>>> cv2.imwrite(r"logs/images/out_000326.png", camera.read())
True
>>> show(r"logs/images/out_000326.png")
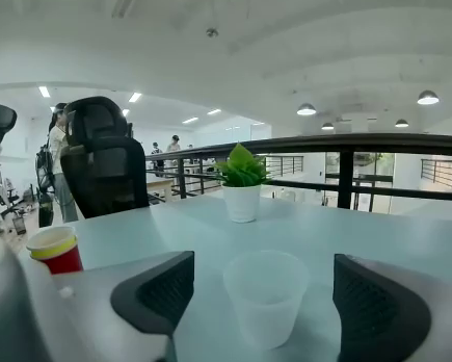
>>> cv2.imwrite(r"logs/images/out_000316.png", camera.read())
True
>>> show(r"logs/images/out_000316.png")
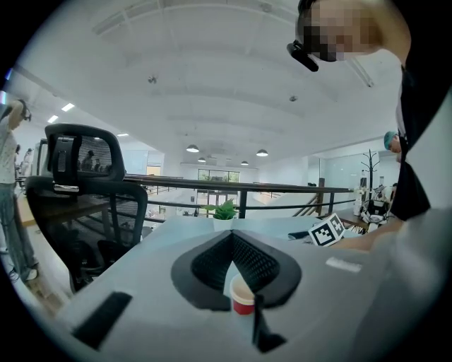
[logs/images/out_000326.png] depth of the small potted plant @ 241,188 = 0.38 m.
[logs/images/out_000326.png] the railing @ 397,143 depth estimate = 0.37 m.
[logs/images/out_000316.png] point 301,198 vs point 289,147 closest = Point 301,198.
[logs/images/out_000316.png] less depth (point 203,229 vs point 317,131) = Point 203,229.
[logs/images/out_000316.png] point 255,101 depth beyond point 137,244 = 2.52 m.
